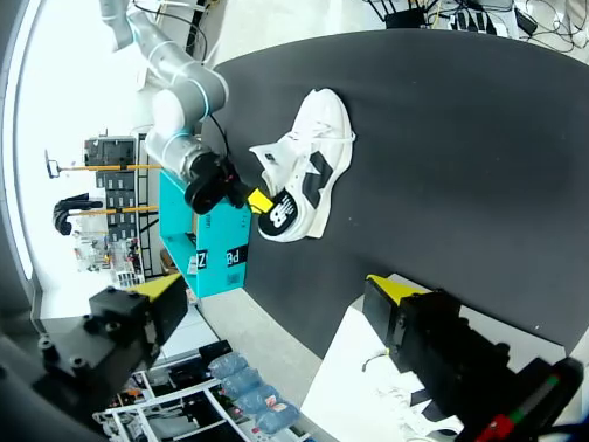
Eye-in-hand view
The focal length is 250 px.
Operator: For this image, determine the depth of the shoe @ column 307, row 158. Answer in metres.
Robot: Roughly 0.40 m.
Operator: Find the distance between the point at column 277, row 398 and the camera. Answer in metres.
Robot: 2.09 m.
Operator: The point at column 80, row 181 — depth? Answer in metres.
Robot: Depth: 2.11 m.
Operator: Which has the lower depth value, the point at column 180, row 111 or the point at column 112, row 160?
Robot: I'd say the point at column 180, row 111.
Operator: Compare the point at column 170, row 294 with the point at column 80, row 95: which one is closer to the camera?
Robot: The point at column 170, row 294, I think.
